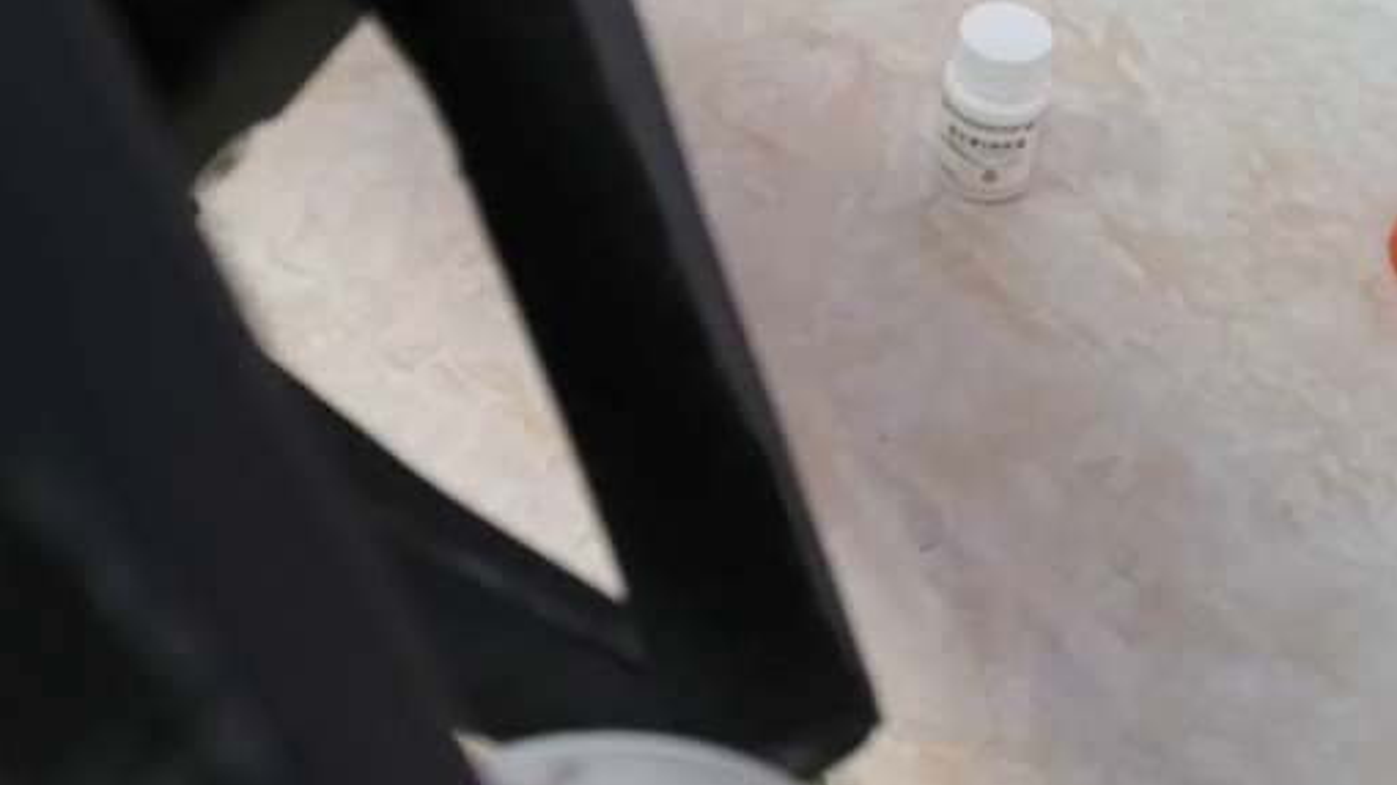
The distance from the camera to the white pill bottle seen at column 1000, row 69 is forty centimetres.
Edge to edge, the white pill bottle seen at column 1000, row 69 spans three centimetres.
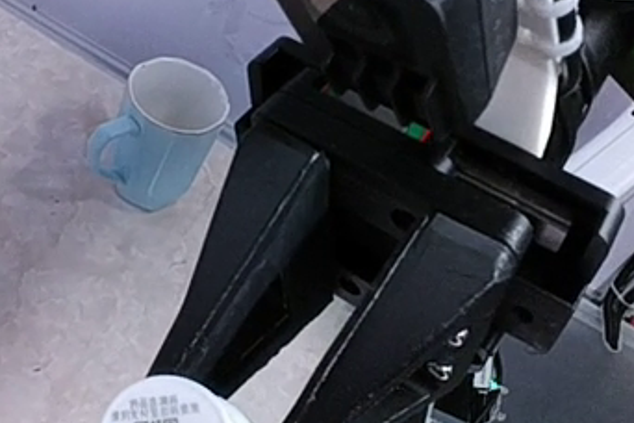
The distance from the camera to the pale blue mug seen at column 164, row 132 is forty-six centimetres.
